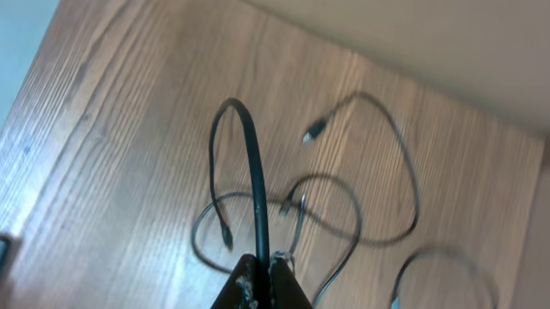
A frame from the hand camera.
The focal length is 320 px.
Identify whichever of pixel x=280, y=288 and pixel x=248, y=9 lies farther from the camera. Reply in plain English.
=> In terms of distance to the camera, between pixel x=280, y=288 and pixel x=248, y=9 the larger belongs to pixel x=248, y=9.
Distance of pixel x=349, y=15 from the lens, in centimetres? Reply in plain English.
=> The camera is separated from pixel x=349, y=15 by 43.7 cm.
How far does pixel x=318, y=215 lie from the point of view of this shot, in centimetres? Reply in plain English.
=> As far as I can tell, pixel x=318, y=215 is 46.2 cm from the camera.
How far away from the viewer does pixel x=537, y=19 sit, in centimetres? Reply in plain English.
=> Pixel x=537, y=19 has a depth from the camera of 34.9 cm.
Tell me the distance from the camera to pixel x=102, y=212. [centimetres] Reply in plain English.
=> The distance from the camera to pixel x=102, y=212 is 38.7 cm.
